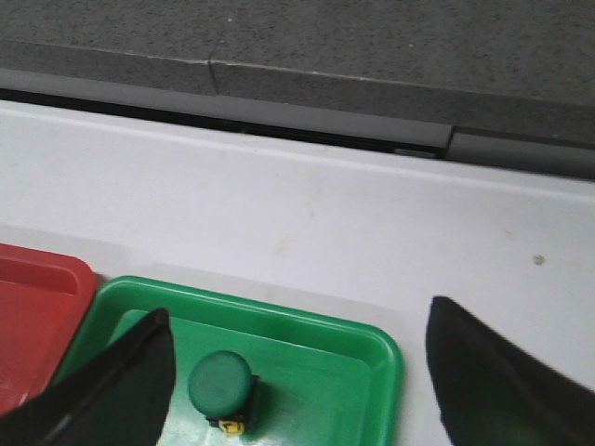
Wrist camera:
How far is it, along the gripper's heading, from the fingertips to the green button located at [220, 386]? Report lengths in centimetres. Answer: The green button located at [220, 386]: 12.2 cm.
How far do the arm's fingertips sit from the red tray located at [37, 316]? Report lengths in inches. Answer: Estimated at 14.1 in.
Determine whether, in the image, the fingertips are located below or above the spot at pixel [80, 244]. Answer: In the image, the fingertips are below the spot at pixel [80, 244].
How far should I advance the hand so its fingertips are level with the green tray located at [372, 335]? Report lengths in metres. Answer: 0.186 m ahead.
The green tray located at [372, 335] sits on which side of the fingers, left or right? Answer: right
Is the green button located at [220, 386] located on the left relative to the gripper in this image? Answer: yep
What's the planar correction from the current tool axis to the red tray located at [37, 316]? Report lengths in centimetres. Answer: The sideways and vertical offset from the gripper's axis to the red tray located at [37, 316] is 22.3 cm to the left and 14.9 cm down.
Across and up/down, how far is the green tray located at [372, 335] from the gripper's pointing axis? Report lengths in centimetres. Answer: Move the gripper 5.3 cm to the right and 13.2 cm down.
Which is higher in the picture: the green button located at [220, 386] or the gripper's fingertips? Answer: In the picture, the gripper's fingertips appear higher than the green button located at [220, 386].
